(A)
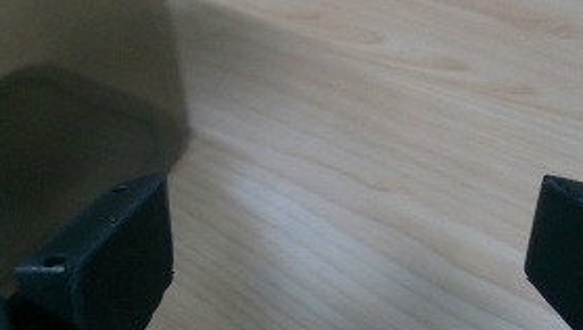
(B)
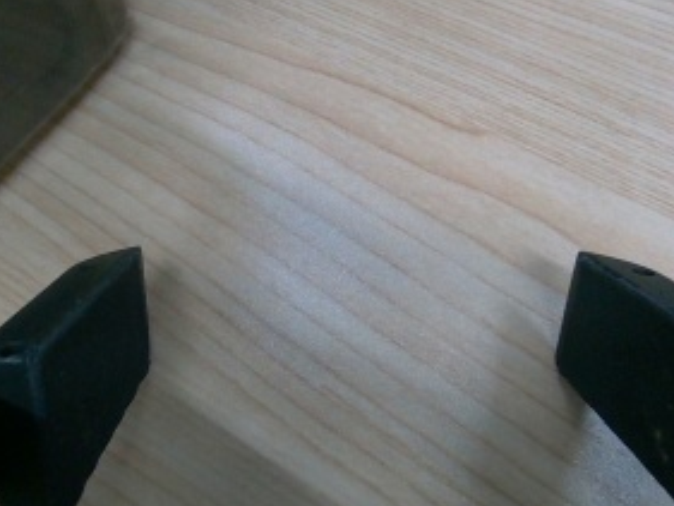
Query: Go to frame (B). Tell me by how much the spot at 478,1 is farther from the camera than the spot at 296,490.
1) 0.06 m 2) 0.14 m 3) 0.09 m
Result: 1
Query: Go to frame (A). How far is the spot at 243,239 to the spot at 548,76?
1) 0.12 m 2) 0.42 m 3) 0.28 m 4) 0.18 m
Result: 4
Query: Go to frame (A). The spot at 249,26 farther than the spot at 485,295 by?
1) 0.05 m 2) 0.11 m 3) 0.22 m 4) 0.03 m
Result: 2
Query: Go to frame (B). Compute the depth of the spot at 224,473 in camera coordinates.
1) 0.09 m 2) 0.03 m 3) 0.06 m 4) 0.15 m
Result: 1
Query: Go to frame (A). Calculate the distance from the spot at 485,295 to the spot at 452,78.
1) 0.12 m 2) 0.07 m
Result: 1
